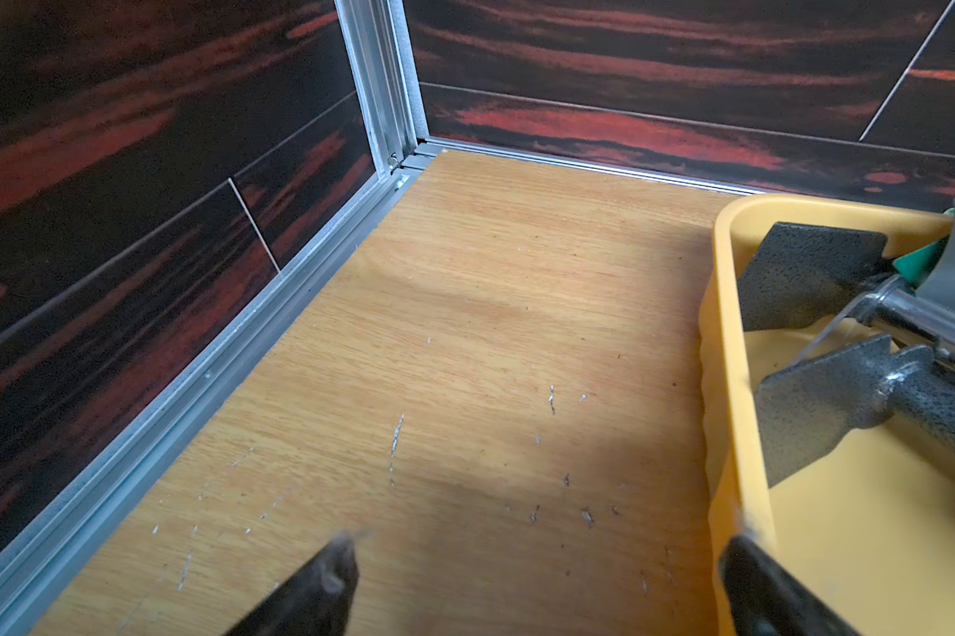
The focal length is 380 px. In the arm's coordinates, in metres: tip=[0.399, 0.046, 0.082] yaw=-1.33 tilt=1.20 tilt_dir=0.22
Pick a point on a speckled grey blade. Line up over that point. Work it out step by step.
Speckled grey blade: pixel (813, 265)
Spot straight below the gripper: (522, 611)
Offset right in the image ≈ 0.156 m
Offset up in the image ≈ 0.141 m
Image right, in the arm's axes = (cos(yaw), sin(yaw)) = (cos(-1.33), sin(-1.33)) = (0.238, -0.971)
Image up, in the arm's axes = (-sin(yaw), cos(yaw)) = (0.971, 0.238)
Move = offset right × image right + offset up × image up = 0.156 × (0.238, -0.971) + 0.141 × (0.971, 0.238) = (0.174, -0.118) m
Goal = tip + move = (0.399, 0.046) + (0.174, -0.118) = (0.573, -0.072) m
Length of the move = √(0.174² + (-0.118)²) = 0.210 m
Lined up before the move (within 0.02 m)? 0.210 ≥ 0.02, so no
